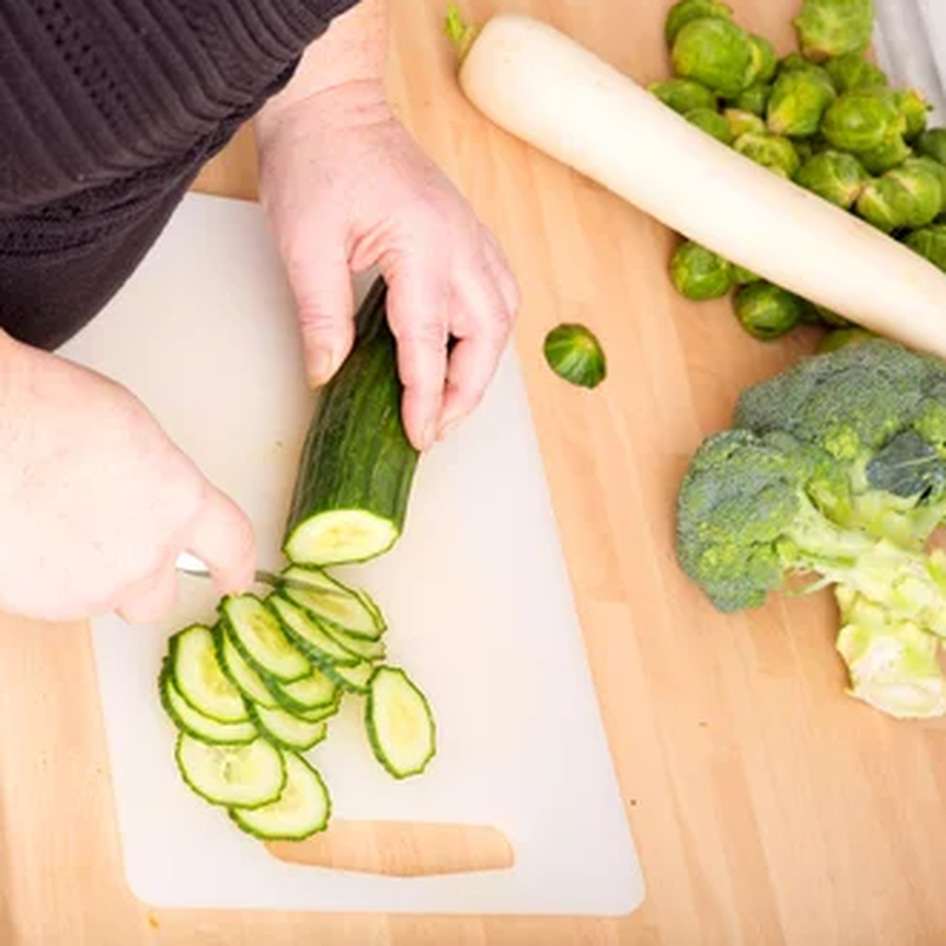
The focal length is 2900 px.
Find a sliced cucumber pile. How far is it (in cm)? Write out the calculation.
Location: (288, 700)
Endpoints: (182, 775), (385, 632)
Size in pixels = sqrt((385 - 182)**2 + (775 - 632)**2) = 248 px
True size ~ 9.9 cm
Distance from the camera = focal length * true size / size in pixels = 2900 * 9.9 / 248 = 115.8 cm
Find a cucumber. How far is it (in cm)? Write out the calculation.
Location: (354, 454)
Endpoints: (333, 563), (385, 282)
Size in pixels = sqrt((385 - 333)**2 + (563 - 282)**2) = 286 px
True size ~ 11.8 cm
Distance from the camera = focal length * true size / size in pixels = 2900 * 11.8 / 286 = 119.7 cm
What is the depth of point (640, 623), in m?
1.297
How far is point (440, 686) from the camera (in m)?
1.228
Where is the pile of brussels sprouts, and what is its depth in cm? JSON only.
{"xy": [829, 153], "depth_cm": 144.0}
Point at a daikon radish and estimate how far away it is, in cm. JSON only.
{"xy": [763, 222], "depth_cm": 137.3}
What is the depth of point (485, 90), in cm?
136.6
